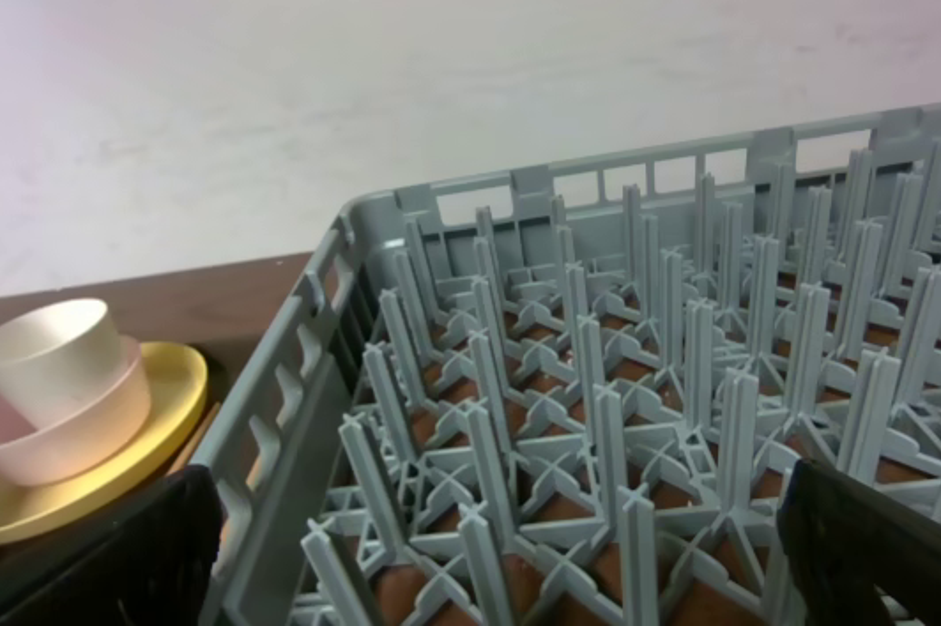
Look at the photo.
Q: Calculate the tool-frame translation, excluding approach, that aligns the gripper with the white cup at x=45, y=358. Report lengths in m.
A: 0.264 m left, 0.096 m down
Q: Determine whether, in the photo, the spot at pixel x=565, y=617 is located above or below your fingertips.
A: below
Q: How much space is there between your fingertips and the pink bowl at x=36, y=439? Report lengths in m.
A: around 0.365 m
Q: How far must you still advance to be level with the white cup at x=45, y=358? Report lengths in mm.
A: around 218 mm
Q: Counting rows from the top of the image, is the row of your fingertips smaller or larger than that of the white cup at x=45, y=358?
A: larger
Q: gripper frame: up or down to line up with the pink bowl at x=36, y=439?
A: down
